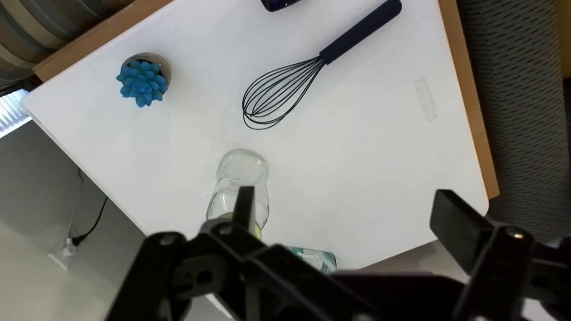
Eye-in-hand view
**Question:** depth of the small potted blue succulent at (143, 77)
Report lengths in millimetres.
**Answer:** 412

**Question:** How far should the jaws open to grab the small potted blue succulent at (143, 77) (millimetres)?
**Answer:** 63

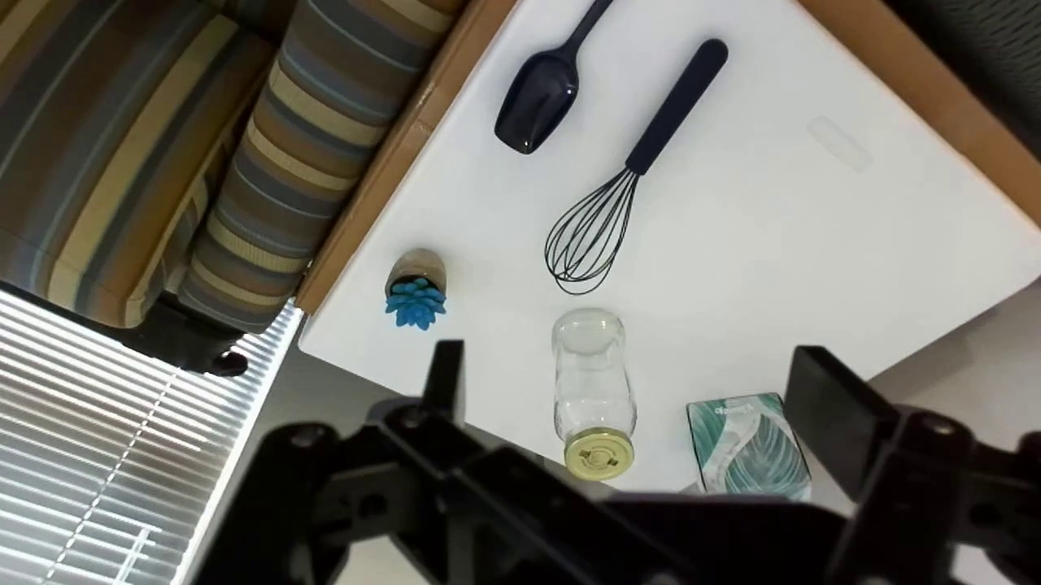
**Question:** depth of the black spoon at (543, 88)
Report lengths in millimetres.
**Answer:** 492

**Question:** How far should the jaws open to grab the yellowish lid at (598, 449) (millimetres)?
**Answer:** 65

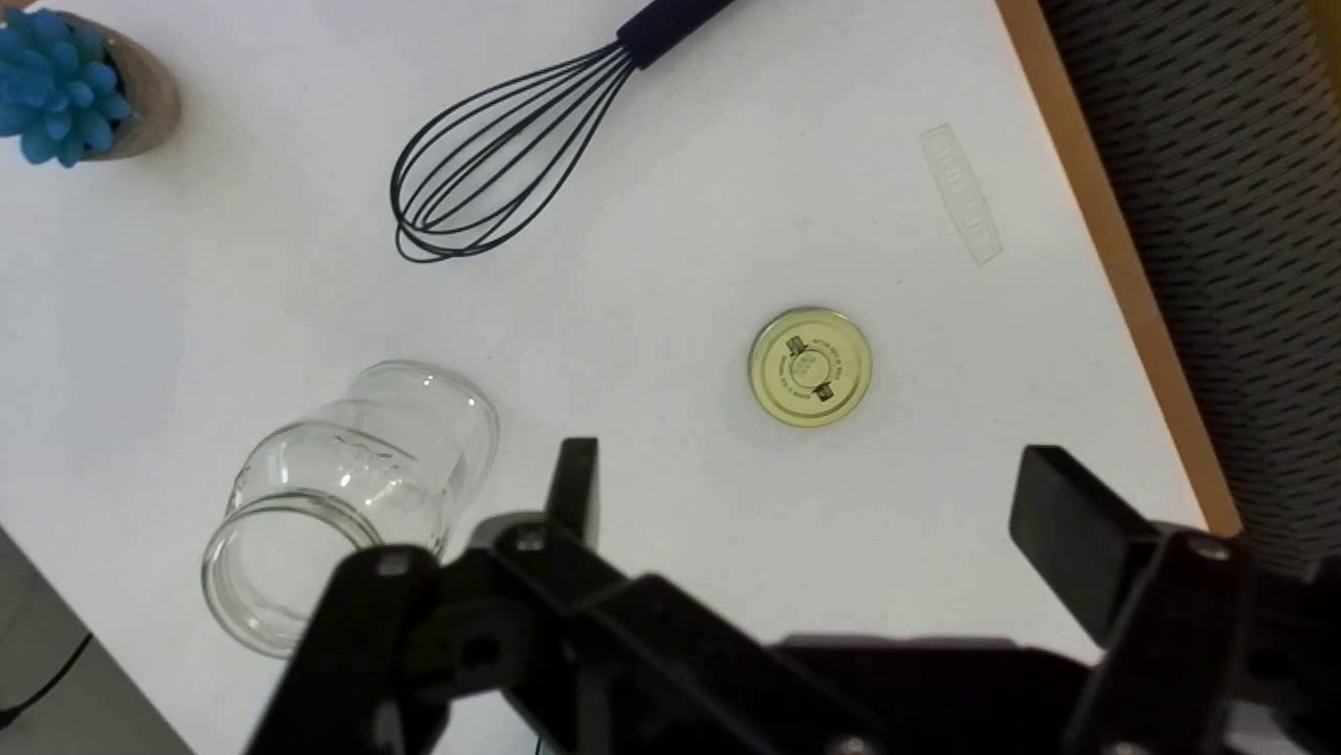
**Question:** depth of the lid at (812, 349)
Report lengths in millimetres.
**Answer:** 416

**Question:** How far should the jaws open to grab the lid at (812, 349) (millimetres)?
**Answer:** 67

